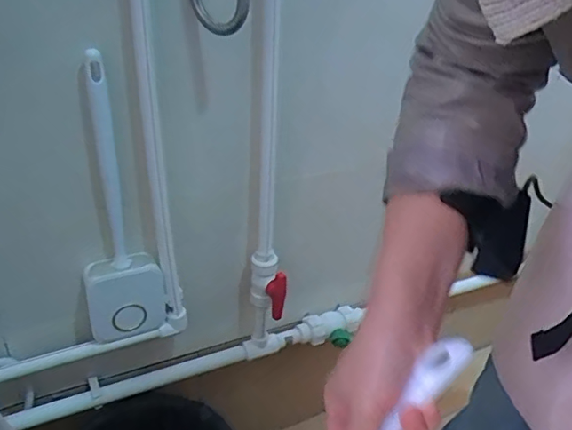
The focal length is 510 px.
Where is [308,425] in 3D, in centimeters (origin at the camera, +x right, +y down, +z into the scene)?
(4.7, 44.0, 107.6)

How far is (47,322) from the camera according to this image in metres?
0.74

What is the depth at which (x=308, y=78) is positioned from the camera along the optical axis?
0.74 meters

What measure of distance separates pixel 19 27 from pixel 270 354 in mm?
626

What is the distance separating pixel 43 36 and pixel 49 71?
0.12 meters

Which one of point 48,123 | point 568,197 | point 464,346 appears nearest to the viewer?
point 464,346

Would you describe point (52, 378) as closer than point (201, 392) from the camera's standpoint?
Yes

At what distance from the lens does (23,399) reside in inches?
29.11

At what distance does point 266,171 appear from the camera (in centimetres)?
71.8

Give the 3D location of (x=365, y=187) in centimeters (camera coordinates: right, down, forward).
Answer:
(14.8, -5.2, 95.6)

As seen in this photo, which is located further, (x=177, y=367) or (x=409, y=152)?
(x=177, y=367)

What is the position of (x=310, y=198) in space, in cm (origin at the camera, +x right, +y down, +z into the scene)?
(4.2, -2.9, 89.2)

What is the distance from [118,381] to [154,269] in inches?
8.15

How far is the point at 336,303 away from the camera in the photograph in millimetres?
1011

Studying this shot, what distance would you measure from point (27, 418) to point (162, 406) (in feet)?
0.61

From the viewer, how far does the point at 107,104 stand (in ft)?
2.04

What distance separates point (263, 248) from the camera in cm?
77.0

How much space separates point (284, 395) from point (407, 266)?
707 mm

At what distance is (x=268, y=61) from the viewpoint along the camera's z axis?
2.160ft

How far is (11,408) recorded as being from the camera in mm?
732

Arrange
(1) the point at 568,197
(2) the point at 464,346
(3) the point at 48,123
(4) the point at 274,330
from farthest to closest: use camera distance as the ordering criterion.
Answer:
(4) the point at 274,330 → (3) the point at 48,123 → (1) the point at 568,197 → (2) the point at 464,346

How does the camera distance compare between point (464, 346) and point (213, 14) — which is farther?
point (213, 14)

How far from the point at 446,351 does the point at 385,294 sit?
5.6 centimetres
